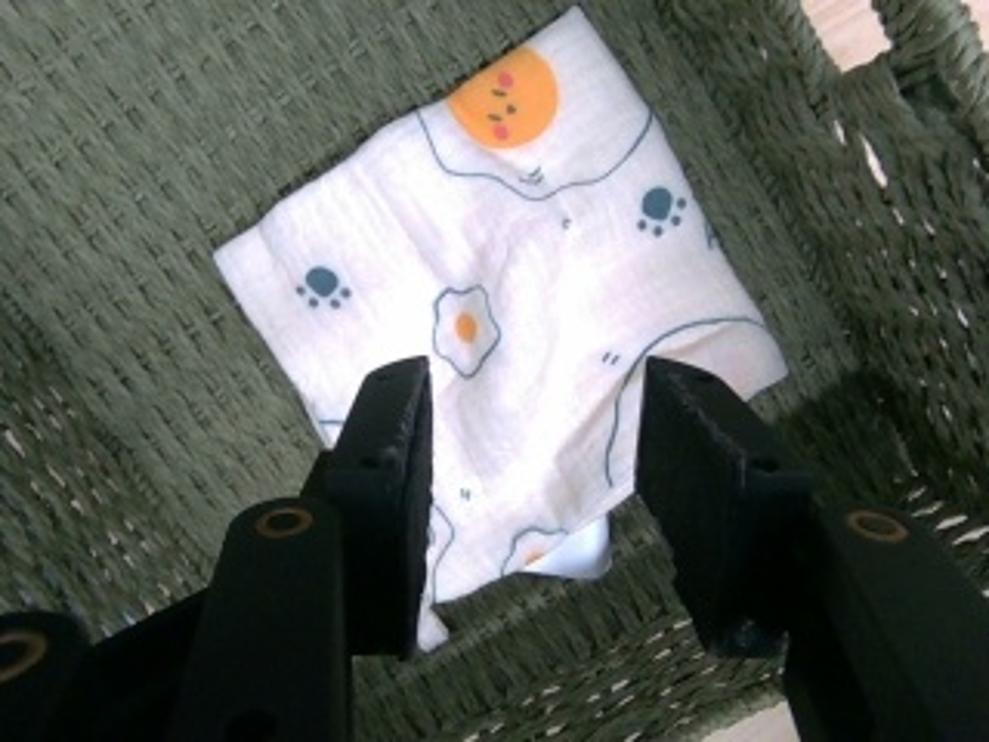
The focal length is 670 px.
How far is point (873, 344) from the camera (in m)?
0.22
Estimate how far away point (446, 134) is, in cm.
21.5
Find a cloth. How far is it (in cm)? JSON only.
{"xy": [499, 248], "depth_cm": 21.9}
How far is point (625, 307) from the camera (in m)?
0.23
